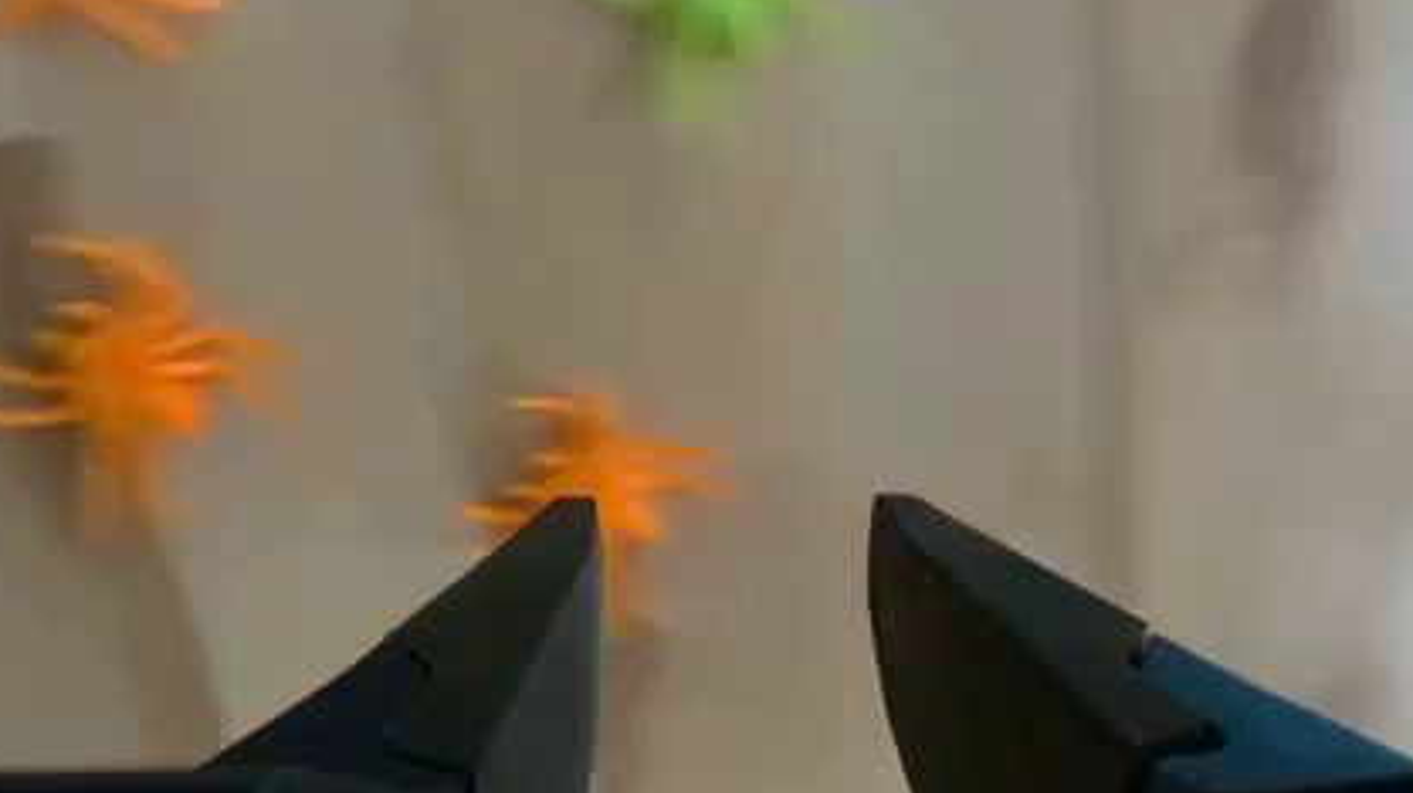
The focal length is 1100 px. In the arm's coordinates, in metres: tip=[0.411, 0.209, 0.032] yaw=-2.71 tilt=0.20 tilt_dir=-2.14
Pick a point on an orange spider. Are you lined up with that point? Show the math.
Orange spider: at (601, 462)
Spot straight below the gripper: (682, 425)
Gap right in the picture ≈ -0.011 m
Gap up in the picture ≈ -0.005 m
Picture right, in the arm's axes = (cos(yaw), sin(yaw)) = (cos(-2.71), sin(-2.71)) = (-0.908, -0.418)
Picture up, in the arm's axes = (-sin(yaw), cos(yaw)) = (0.418, -0.908)
Move = gap right × picture right + gap up × picture up = -0.011 × (-0.908, -0.418) + (-0.005) × (0.418, -0.908) = (0.008, 0.009) m
New position = tip + move = (0.411, 0.209) + (0.008, 0.009) = (0.419, 0.218) m
Length of the move = √(0.008² + 0.009²) = 0.012 m
Lined up (within 0.02 m)? 0.012 < 0.02, so yes
